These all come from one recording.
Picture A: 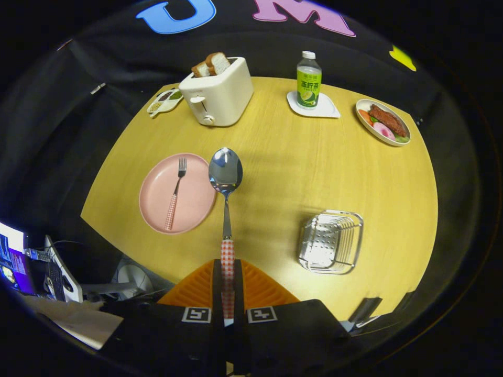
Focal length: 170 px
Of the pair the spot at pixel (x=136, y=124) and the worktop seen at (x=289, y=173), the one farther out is the spot at pixel (x=136, y=124).
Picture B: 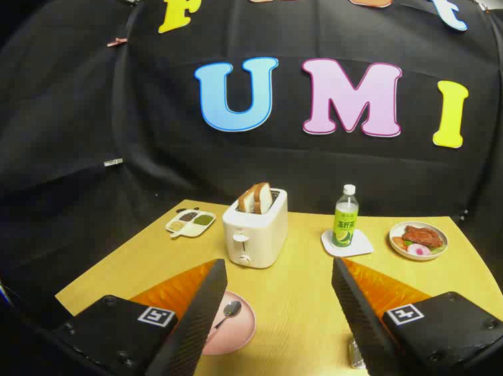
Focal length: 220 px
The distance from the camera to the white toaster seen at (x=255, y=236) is 19.7 inches.
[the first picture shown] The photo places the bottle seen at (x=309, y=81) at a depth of 12.6 inches.
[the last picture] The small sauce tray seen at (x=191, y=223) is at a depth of 31.6 inches.
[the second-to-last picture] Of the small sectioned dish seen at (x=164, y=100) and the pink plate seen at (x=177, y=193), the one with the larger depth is the small sectioned dish.
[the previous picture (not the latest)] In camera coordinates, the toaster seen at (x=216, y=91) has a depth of 12.4 inches.
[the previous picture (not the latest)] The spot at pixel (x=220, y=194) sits 14.3 inches from the camera.
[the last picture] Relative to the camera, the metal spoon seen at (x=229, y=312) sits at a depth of 15.7 inches.
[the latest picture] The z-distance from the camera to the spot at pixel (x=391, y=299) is 3.1 inches.
